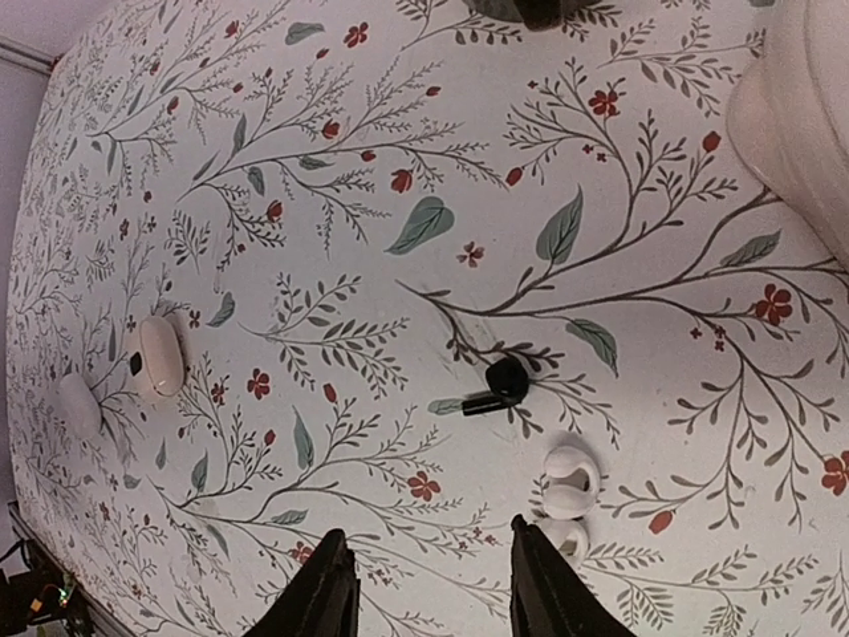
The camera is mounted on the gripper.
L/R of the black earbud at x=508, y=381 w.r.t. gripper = right
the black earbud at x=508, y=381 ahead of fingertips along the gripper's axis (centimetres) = 7.9
